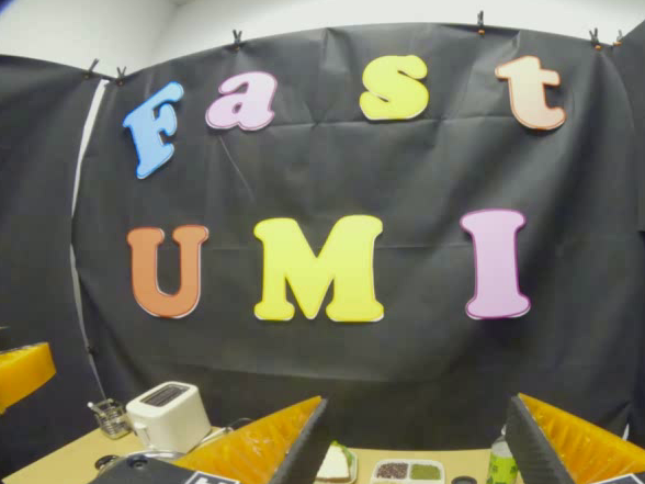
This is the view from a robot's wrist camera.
in the picture how much farther away point (176,75) is than the green can @ (500,468)
Tell me briefly. Answer: About 566 mm further away.
Tell me how far into the scene the white toaster @ (166,416) sits, measured from the camera. Tell me briefly. Answer: Roughly 696 mm from the viewpoint.
What distance is there between the divided snack tray @ (407,479) and point (138,337)? Tell me briefly. Answer: They're about 874 mm apart.
dist the white toaster @ (166,416) to the green can @ (500,468)? Tell me briefly. Answer: ~740 mm
Does point (286,145) lie farther from the camera than the divided snack tray @ (407,479)? (Y/N) Answer: Y
What's the z-distance of point (638,66) from the camera? Tell me briefly. Answer: 586 mm.
Tell me how far into the scene point (138,337) sits, measured from the camera. Tell me briefly. Answer: Point (138,337) sits about 966 mm away.
